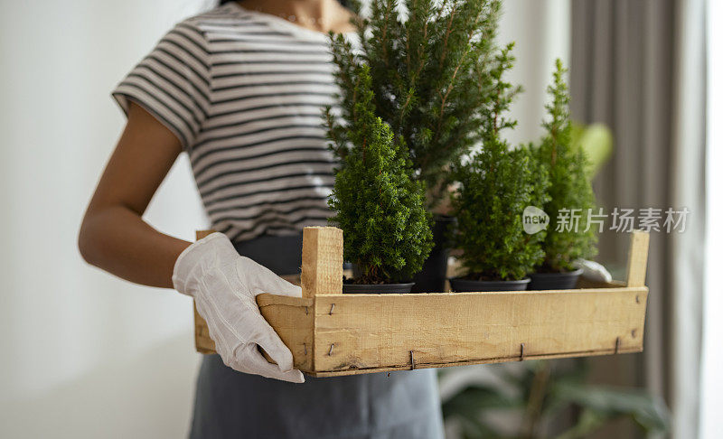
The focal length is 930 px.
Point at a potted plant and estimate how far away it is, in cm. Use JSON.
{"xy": [497, 201], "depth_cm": 114.2}
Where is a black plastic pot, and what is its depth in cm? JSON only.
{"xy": [487, 284], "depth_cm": 113.5}
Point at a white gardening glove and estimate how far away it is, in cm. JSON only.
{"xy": [236, 305], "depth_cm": 105.0}
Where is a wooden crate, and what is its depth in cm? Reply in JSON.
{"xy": [445, 321], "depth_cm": 106.1}
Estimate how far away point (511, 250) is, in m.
1.14
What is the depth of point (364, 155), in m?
1.07
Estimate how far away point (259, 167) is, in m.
1.34
